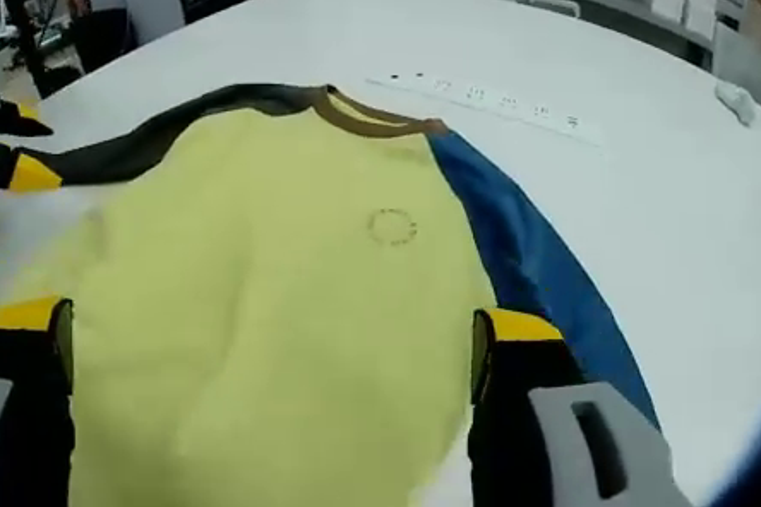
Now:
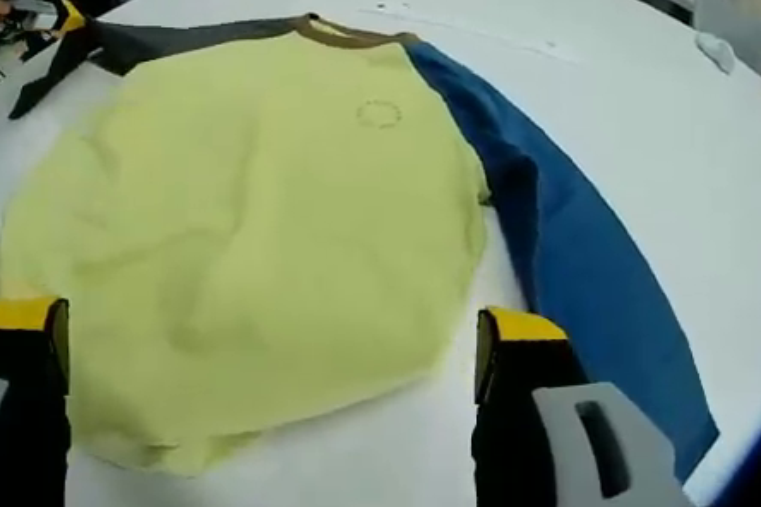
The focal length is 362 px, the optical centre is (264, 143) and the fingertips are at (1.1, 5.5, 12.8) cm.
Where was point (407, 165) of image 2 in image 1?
[416, 297]
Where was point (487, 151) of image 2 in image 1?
[503, 282]
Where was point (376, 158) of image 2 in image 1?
[384, 286]
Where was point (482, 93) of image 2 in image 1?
[508, 203]
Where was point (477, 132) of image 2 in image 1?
[496, 257]
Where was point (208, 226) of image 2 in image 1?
[205, 342]
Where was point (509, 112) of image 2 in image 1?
[535, 226]
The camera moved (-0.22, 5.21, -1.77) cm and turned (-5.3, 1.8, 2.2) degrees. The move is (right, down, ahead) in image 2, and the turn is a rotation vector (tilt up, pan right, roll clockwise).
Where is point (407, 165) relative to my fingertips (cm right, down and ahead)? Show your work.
Match in image 1: (416, 297)
Lens distortion: too large to triangulate
Depth ≈ 21.9 cm
Right of the camera ≈ 9.2 cm
Down from the camera ≈ 1.4 cm
From the fingertips = (right, down, depth) - fingertips = (9.2, 1.4, 21.9) - (1.1, 5.5, 12.8) = (8.1, -4.1, 9.1) cm
Would closing now pinch that exact spot? no
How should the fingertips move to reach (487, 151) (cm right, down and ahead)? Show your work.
Match in image 1: (503, 282)
Lens distortion: too large to triangulate
Depth ≈ 20.4 cm
Right of the camera ≈ 14.6 cm
Down from the camera ≈ 0.5 cm
From the fingertips = (right, down, depth) - fingertips = (14.6, 0.5, 20.4) - (1.1, 5.5, 12.8) = (13.5, -5.0, 7.6) cm
Would closing now pinch that exact spot? no
